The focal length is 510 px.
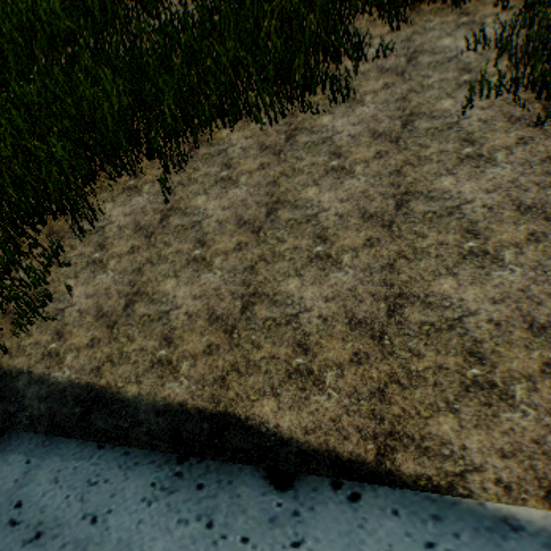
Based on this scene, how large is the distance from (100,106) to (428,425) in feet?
14.9

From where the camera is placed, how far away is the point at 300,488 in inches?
109

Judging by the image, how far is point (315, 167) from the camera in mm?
4656

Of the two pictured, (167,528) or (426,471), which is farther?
(426,471)

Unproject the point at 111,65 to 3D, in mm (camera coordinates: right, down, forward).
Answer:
(-2176, -2718, 6670)

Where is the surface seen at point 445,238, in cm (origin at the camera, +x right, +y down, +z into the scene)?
(113, -23, 384)

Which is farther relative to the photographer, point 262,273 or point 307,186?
point 307,186

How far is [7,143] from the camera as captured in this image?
545 cm

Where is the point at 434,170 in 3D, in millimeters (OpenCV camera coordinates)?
(1173, -783, 4325)

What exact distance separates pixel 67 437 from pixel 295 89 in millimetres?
3888

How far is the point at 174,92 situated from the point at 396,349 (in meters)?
3.96

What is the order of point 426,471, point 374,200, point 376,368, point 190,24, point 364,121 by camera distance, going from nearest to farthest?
point 426,471 → point 376,368 → point 374,200 → point 364,121 → point 190,24

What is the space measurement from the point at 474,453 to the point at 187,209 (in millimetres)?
3016

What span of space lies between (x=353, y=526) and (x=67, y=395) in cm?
218

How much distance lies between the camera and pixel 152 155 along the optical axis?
207 inches

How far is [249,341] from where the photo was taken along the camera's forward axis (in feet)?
11.6

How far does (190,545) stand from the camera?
2492 millimetres

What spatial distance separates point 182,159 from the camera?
497 cm

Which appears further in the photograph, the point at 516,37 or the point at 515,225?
the point at 516,37

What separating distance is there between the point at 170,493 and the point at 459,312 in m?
2.10

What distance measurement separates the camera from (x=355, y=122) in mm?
4958

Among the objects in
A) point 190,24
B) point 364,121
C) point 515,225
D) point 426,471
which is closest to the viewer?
point 426,471

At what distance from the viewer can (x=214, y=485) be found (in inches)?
111
